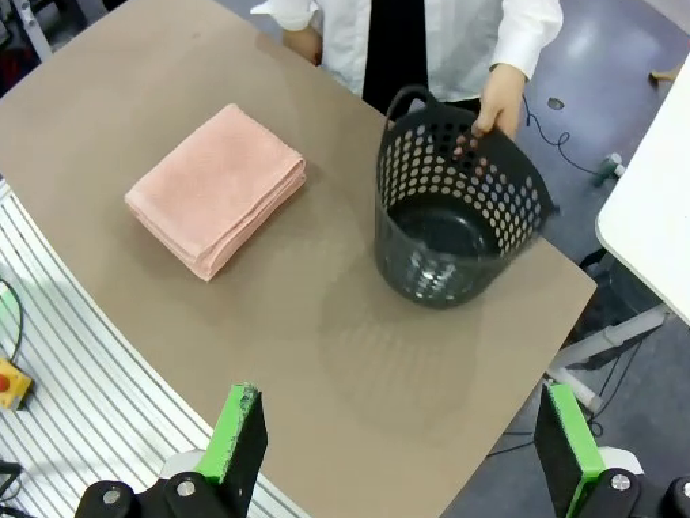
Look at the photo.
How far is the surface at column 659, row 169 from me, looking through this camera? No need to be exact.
92cm
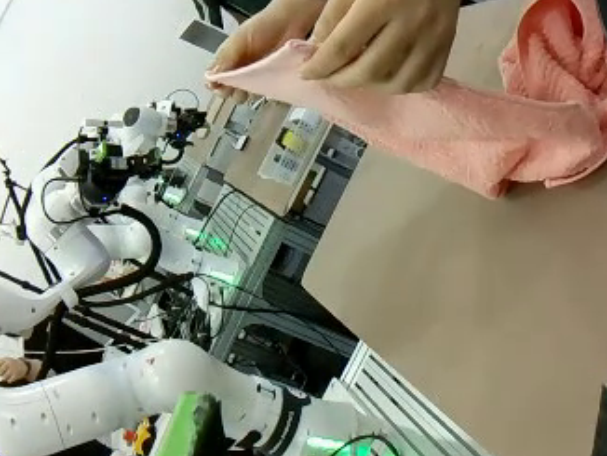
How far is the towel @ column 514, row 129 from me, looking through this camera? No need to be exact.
64cm
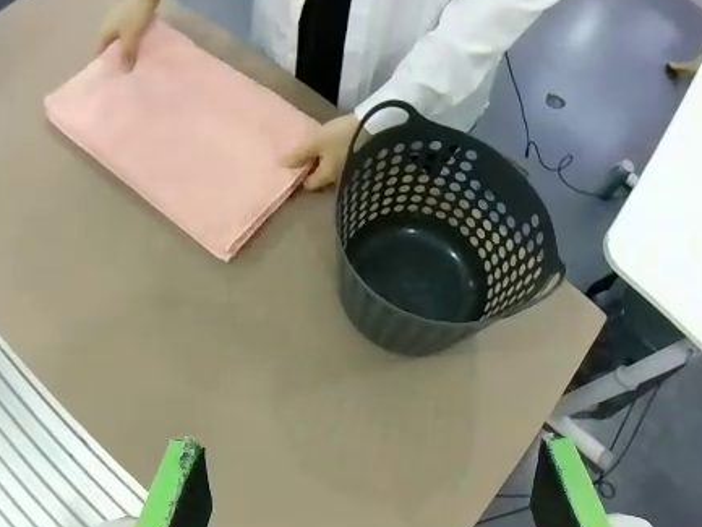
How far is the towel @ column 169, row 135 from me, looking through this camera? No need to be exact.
82cm
